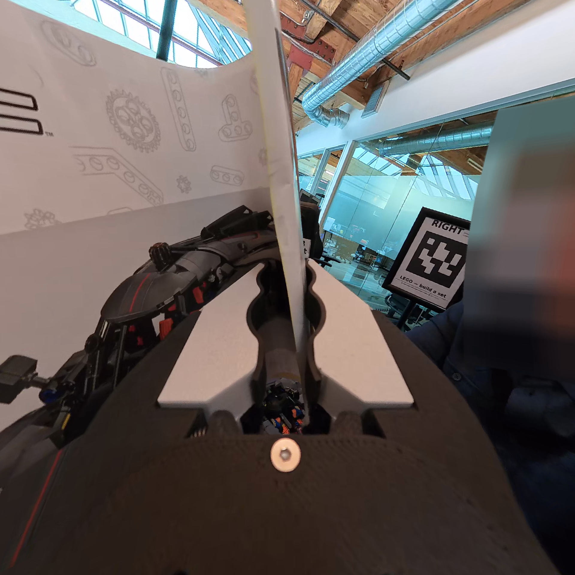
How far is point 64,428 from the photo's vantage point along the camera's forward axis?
4.09 inches

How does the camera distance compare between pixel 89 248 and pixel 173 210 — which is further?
pixel 173 210

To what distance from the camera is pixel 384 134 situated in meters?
3.349

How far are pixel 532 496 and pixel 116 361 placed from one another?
0.577 m

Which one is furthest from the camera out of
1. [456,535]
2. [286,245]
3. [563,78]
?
[563,78]

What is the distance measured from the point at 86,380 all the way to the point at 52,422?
0.025m

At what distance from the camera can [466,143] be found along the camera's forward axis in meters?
2.397

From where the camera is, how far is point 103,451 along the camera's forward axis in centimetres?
5.3

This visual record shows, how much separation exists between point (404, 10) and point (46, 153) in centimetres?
287.4

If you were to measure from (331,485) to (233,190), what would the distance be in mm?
151

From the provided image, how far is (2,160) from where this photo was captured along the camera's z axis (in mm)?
93

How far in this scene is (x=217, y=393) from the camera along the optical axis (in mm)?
64

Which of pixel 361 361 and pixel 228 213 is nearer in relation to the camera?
pixel 361 361

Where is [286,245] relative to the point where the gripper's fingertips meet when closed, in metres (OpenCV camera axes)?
(-0.001, -0.003, -0.046)

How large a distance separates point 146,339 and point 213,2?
4.693 meters

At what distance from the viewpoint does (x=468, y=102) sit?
220.4cm

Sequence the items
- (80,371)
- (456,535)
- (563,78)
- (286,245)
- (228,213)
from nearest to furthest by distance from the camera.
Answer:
1. (456,535)
2. (286,245)
3. (80,371)
4. (228,213)
5. (563,78)

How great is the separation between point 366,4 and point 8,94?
435.8 centimetres

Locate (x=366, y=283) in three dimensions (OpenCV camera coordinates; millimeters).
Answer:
(1384, -76, 4246)

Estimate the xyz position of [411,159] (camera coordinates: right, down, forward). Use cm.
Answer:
(147.0, -151.6, 285.0)

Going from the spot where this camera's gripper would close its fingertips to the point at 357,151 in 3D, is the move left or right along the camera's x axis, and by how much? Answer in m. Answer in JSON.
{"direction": "right", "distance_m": 1.162}

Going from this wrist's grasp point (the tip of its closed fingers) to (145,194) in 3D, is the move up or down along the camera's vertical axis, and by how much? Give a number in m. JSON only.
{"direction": "up", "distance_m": 0.034}

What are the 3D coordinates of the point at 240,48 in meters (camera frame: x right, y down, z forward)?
(-0.878, -4.415, 4.460)

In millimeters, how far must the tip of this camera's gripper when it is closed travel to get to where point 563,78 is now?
2676

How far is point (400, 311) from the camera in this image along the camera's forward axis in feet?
9.771

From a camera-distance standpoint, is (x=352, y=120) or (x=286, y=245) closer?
(x=286, y=245)

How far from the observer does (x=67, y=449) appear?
8.5 cm
